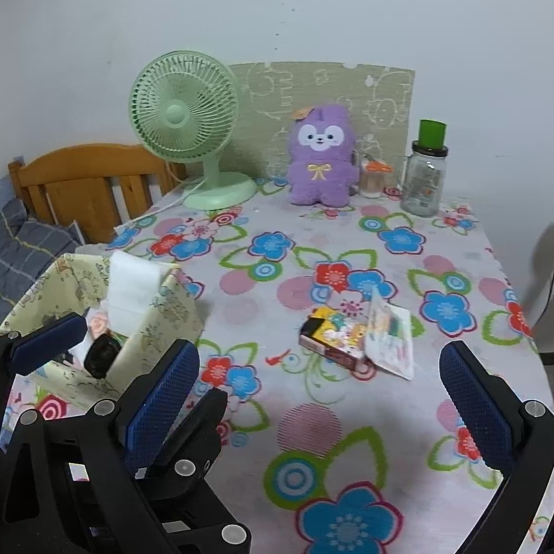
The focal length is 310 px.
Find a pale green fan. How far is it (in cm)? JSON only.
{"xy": [184, 98], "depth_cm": 42.9}
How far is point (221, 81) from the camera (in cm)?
43.0
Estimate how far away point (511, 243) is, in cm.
73.8
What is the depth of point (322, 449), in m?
0.23
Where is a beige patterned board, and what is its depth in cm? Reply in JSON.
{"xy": [377, 93], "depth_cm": 58.6}
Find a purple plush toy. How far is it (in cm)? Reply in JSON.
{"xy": [322, 172], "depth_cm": 57.2}
